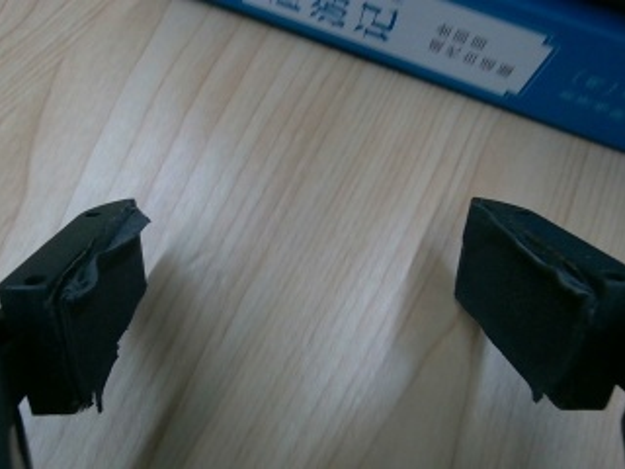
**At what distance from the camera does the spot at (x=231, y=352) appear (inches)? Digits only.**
3.8

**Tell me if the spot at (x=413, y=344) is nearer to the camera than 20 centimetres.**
Yes.

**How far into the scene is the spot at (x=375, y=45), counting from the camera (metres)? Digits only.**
0.122

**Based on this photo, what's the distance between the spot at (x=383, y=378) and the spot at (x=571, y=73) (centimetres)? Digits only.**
8.7

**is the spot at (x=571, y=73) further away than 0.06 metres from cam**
Yes.

